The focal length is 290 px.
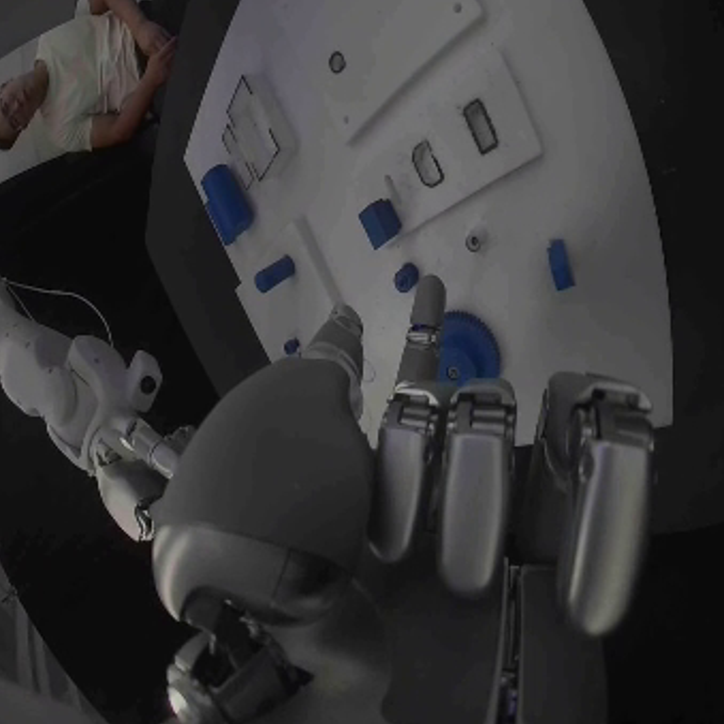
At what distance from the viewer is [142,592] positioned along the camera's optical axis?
706mm

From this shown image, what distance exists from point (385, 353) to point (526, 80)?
19.5cm

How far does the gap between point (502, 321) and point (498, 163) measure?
82 mm

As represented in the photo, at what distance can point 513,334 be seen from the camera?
0.179 metres

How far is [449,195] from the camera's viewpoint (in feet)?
0.517

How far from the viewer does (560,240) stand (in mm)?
133

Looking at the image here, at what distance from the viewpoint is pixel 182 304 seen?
0.535 m

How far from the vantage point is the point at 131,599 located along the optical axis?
68.2 centimetres

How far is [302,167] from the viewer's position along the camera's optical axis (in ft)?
0.713

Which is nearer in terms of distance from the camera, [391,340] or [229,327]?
[391,340]

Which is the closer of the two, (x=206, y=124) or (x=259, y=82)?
(x=259, y=82)

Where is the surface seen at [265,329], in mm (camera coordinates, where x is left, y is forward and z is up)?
(116, 338, 31)

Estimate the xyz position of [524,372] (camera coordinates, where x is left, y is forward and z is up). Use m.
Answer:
(-0.113, 0.185, -0.006)

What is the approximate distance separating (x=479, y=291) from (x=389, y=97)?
0.375 ft

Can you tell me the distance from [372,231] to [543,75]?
0.121 metres

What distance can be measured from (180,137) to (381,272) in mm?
326

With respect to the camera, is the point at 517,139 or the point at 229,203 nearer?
the point at 517,139

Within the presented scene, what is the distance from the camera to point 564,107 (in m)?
0.105

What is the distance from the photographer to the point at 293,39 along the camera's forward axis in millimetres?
158

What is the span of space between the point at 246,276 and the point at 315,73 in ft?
0.657

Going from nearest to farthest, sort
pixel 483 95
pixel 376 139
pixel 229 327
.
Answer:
pixel 483 95 → pixel 376 139 → pixel 229 327

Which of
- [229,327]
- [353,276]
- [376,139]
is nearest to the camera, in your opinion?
[376,139]

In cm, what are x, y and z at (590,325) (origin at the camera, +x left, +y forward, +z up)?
(-13.8, 14.4, 1.7)
